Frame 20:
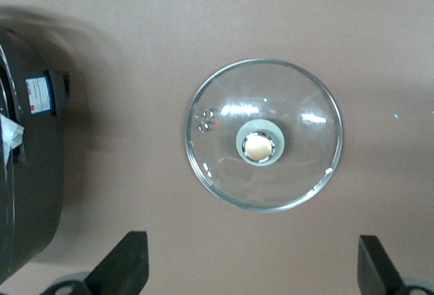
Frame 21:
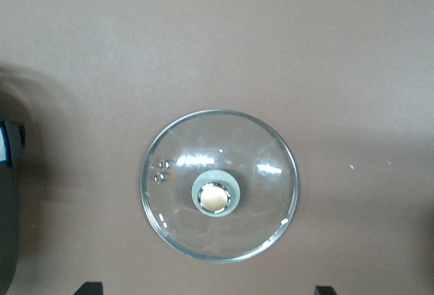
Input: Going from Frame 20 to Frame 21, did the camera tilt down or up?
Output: Up.
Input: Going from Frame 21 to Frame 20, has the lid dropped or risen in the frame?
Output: Risen.
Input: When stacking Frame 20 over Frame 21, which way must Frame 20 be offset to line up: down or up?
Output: Down.
